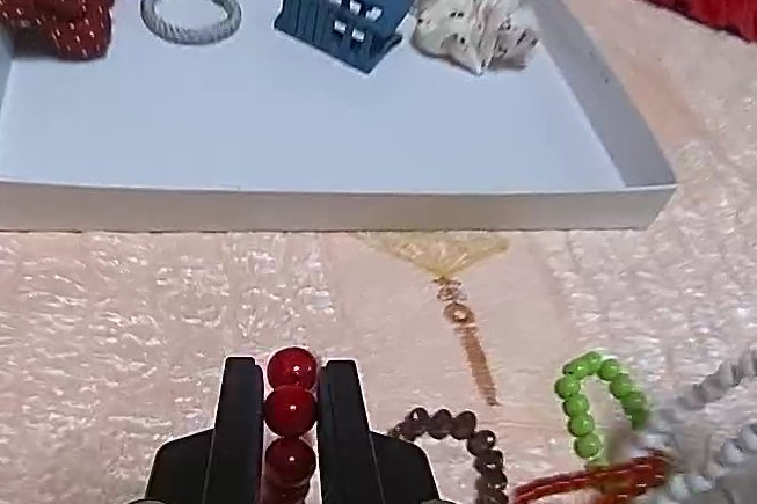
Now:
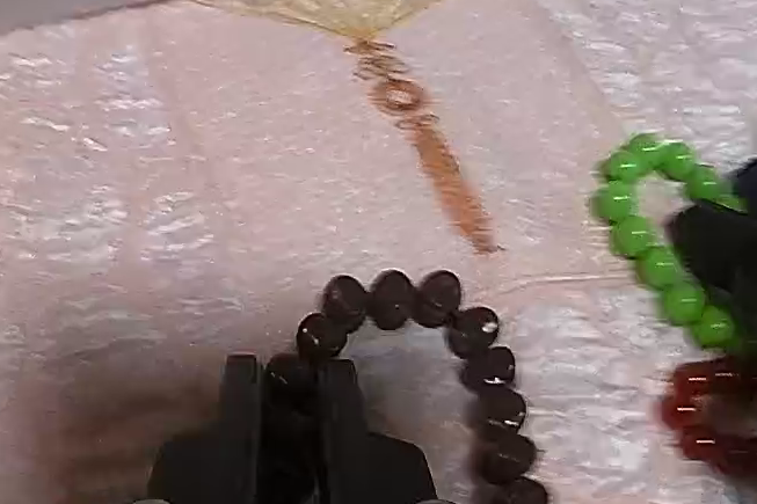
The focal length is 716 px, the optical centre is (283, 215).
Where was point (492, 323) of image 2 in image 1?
[491, 438]
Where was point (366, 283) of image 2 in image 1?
[430, 412]
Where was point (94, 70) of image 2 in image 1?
[293, 267]
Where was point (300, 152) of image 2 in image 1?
[404, 337]
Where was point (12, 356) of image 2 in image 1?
hidden
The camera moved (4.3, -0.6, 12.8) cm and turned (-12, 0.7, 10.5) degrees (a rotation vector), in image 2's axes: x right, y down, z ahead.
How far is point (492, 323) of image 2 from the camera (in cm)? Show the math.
Same point in image 1: (491, 438)
Lens distortion: too large to triangulate
Depth ≈ 13.3 cm
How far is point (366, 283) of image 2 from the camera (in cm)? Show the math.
Same point in image 1: (430, 412)
Lens distortion: too large to triangulate
Depth ≈ 14.0 cm
